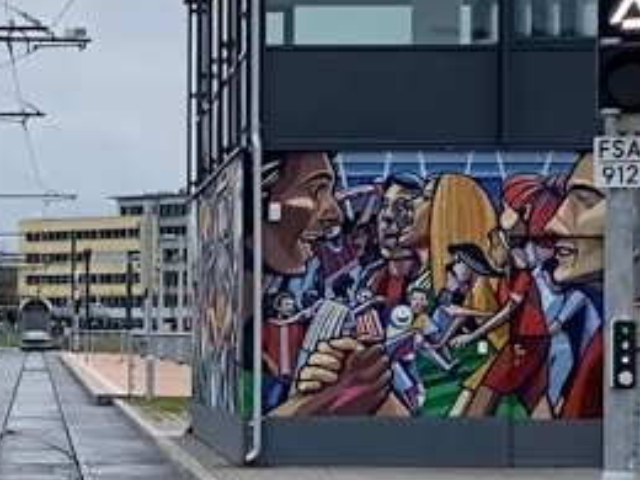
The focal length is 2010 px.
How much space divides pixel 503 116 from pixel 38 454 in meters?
8.93

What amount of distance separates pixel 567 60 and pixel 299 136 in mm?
3014

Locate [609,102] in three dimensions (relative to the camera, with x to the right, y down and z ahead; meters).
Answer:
(1.29, -0.62, 9.12)

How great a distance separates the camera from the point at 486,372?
21.9m

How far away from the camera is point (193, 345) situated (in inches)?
1169

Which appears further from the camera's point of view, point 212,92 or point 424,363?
point 212,92

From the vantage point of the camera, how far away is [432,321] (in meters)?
21.8

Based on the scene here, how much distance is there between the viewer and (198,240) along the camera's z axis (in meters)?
28.7

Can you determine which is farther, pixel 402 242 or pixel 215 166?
pixel 215 166

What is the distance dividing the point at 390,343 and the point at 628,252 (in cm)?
1257

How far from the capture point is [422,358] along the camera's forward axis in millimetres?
21823

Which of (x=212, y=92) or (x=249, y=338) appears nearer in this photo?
(x=249, y=338)

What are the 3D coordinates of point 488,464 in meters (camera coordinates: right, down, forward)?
(1.82, 2.43, 21.99)

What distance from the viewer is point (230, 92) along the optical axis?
2448cm

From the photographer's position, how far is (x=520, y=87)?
22.1 metres

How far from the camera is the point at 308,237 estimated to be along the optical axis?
2178 centimetres

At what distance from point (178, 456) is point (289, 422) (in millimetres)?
3092

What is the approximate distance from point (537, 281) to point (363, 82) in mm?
2871

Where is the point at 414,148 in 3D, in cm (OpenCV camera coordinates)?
(102, -99, 2198)

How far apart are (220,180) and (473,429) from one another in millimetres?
4983

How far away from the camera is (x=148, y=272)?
36709 millimetres
